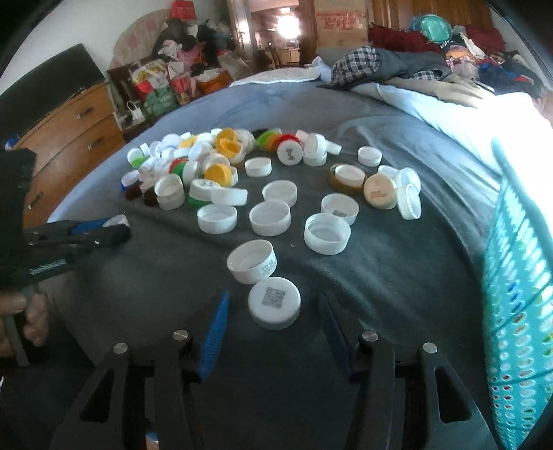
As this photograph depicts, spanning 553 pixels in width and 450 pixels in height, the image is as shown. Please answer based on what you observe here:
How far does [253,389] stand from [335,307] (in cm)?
6.1

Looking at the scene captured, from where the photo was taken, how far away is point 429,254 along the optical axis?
137mm

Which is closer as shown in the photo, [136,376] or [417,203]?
[136,376]

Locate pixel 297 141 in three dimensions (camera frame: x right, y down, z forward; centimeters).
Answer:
(3.1, -11.8, 23.6)

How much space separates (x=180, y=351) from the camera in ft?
0.214

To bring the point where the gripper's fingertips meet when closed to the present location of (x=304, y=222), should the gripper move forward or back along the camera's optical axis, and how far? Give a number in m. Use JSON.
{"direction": "forward", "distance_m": 0.036}

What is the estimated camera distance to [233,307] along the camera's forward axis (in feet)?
0.405

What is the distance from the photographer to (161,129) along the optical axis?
44.5 centimetres

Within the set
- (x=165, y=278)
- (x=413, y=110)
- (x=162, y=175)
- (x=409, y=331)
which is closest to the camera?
(x=409, y=331)

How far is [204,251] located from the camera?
0.155 meters

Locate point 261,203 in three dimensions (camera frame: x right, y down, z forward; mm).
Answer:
(-9, -29, 172)

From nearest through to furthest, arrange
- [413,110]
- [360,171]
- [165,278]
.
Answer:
[165,278] < [360,171] < [413,110]

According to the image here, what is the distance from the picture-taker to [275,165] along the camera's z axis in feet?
0.782

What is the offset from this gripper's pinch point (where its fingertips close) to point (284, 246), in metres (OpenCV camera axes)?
(0.008, -0.032, 0.020)

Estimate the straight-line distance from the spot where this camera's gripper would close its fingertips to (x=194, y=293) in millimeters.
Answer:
52

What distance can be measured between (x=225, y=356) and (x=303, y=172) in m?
0.190

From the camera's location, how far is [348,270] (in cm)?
13.3

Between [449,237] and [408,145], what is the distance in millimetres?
209

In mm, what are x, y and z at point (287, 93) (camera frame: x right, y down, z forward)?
(48, -443, 538)

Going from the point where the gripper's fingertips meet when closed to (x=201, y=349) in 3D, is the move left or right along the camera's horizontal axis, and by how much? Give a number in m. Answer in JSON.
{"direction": "left", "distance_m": 0.027}

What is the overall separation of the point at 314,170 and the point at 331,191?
48mm

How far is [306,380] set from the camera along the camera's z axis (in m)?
0.092

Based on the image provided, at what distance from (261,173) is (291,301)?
0.155m

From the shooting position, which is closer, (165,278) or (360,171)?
(165,278)

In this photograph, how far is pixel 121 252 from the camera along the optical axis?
16.5 cm

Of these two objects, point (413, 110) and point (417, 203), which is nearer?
point (417, 203)

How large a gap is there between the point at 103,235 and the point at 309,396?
0.198 meters
